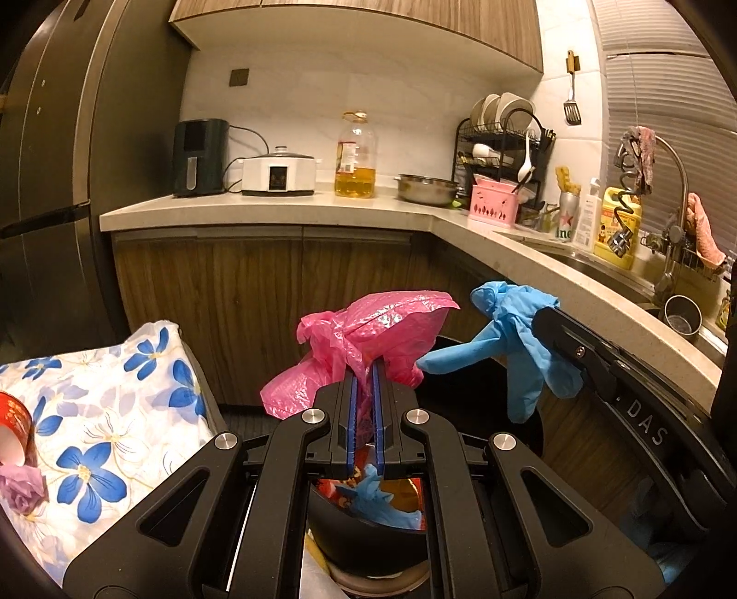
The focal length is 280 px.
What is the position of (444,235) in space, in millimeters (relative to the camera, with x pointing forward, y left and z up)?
(644, -189, 137)

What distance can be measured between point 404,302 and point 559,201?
3.280 ft

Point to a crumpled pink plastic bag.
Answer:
[373, 332]

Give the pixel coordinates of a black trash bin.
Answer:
[369, 535]

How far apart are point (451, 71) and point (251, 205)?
1192mm

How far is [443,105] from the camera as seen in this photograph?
3.614 feet

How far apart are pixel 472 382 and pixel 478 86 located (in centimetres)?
147.1

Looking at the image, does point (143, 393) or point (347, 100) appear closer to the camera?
point (143, 393)

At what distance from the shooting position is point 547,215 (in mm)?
882

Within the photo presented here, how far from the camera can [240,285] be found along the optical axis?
0.721 m

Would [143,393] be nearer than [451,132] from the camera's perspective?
Yes

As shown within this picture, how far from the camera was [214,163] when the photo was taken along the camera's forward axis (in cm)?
86.1

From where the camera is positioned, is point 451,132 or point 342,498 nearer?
point 342,498

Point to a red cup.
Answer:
(19, 429)

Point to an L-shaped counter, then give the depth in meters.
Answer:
(286,208), 0.654 meters

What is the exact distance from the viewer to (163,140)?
0.809m

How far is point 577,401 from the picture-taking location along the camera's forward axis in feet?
0.918

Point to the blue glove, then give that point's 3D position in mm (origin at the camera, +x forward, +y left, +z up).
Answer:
[511,332], at (154, -89, -24)

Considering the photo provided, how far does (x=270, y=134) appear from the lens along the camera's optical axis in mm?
1027

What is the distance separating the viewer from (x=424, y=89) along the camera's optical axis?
1053mm

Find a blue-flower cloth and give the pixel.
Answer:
[92, 415]

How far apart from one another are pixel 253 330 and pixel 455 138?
1236 mm

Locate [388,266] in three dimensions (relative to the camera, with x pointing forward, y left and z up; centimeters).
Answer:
(78.1, -6.5, 7.4)
